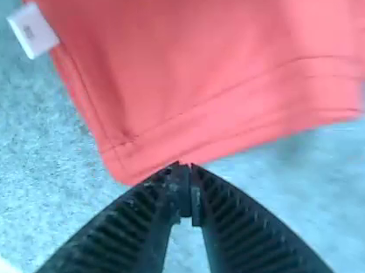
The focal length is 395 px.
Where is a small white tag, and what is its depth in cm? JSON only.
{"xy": [31, 31], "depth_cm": 17.6}
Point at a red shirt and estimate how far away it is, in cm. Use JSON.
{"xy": [204, 32], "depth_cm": 18.4}
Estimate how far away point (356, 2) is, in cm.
18.6
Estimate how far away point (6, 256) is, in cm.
21.0
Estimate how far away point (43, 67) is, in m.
0.184
